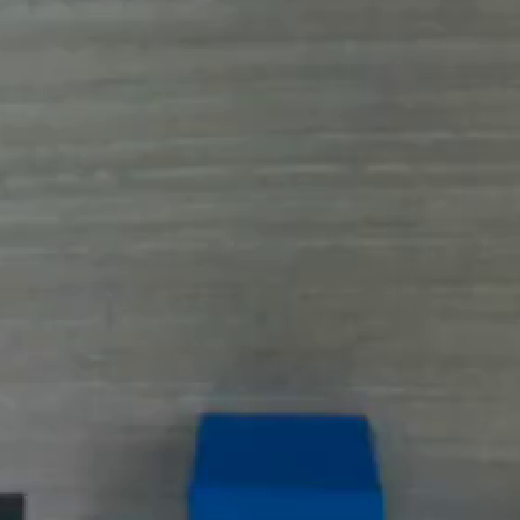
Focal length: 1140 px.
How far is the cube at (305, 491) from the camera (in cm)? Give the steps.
Physical size ≈ 2.5 cm
Edge pixels: (187, 491), (382, 491)
Size in the image = 382 - 187 = 195 px
Depth = focal length * physical size / size in the image = 1140 * 2.5 / 195 = 14.6 cm
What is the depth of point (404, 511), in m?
0.174
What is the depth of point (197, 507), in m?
0.151
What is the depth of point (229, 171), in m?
0.171
